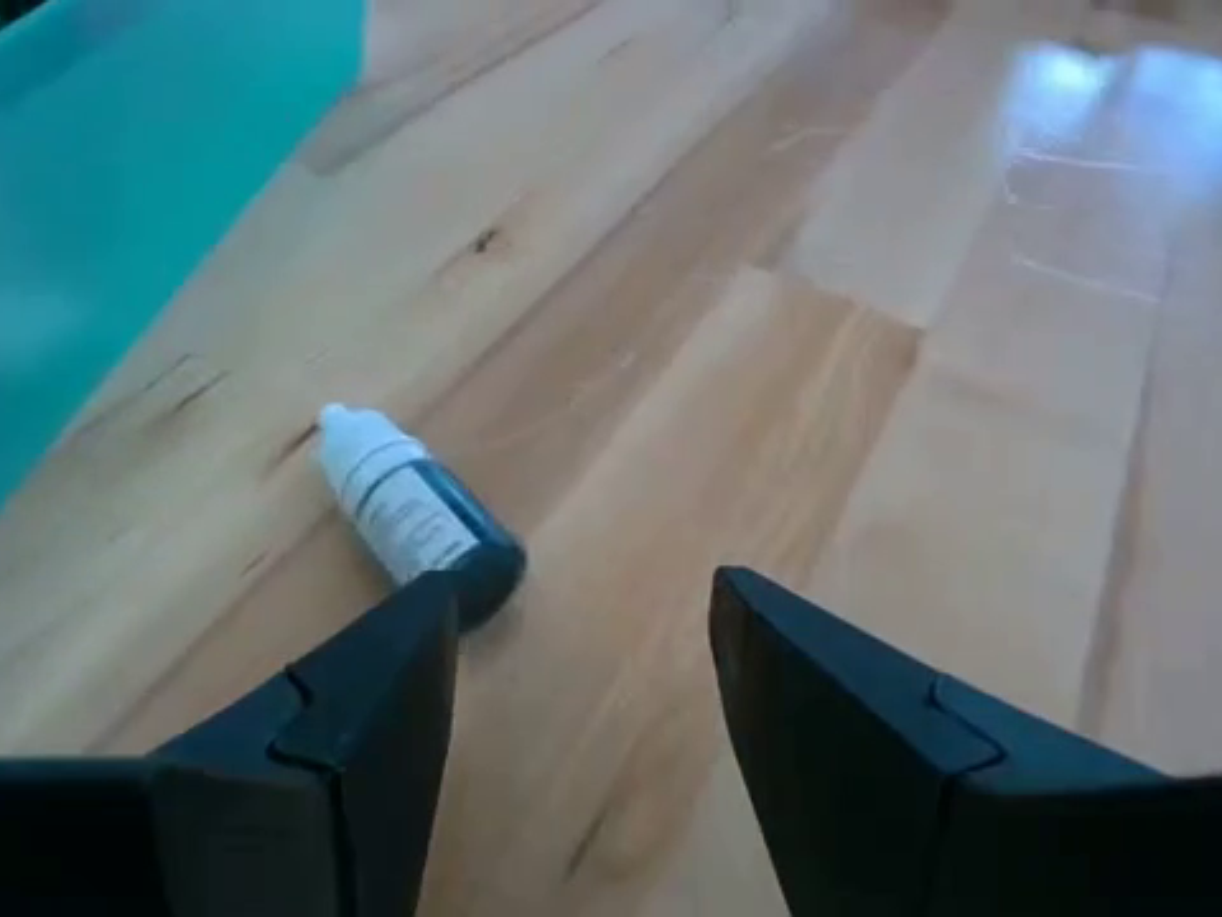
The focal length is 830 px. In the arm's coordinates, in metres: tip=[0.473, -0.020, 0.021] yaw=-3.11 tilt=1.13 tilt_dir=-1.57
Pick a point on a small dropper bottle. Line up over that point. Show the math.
Small dropper bottle: pixel (426, 526)
Spot straight below the gripper: (571, 699)
Gap right in the image ≈ -0.022 m
Gap up in the image ≈ 0.018 m
Image right, in the arm's axes = (cos(yaw), sin(yaw)) = (cos(-3.11), sin(-3.11)) = (-1.000, -0.032)
Image up, in the arm's axes = (-sin(yaw), cos(yaw)) = (0.032, -1.000)
Move = gap right × image right + gap up × image up = -0.022 × (-1.000, -0.032) + 0.018 × (0.032, -1.000) = (0.023, -0.017) m
New position = tip + move = (0.473, -0.020) + (0.023, -0.017) = (0.496, -0.037) m
Length of the move = √(0.023² + (-0.017)²) = 0.029 m
Already lined up (within 0.02 m)? 0.029 ≥ 0.02, so no
